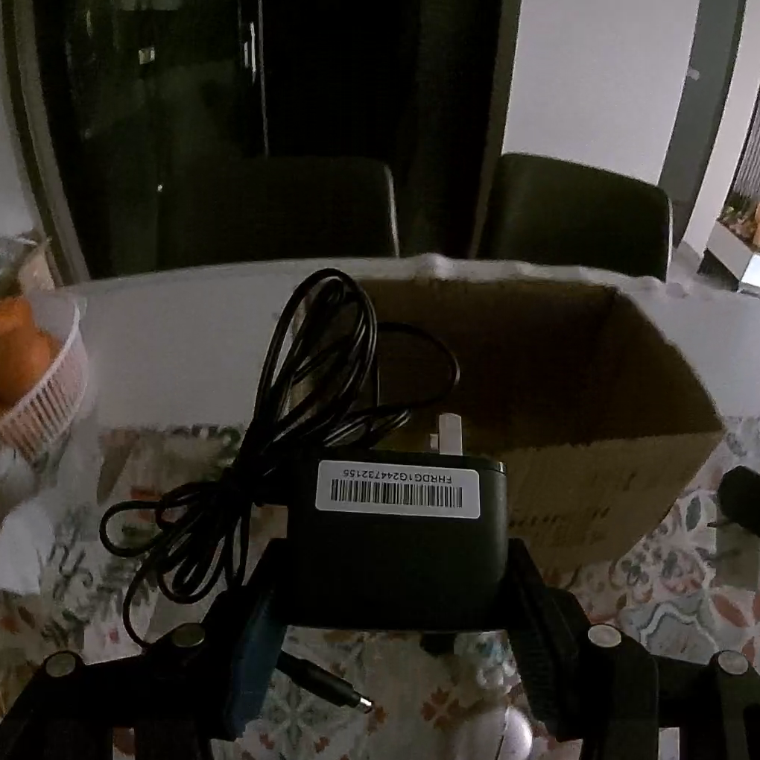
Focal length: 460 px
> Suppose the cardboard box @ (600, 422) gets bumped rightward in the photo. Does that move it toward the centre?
no
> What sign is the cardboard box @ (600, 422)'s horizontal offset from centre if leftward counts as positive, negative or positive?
negative
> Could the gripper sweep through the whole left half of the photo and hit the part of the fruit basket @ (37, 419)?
yes
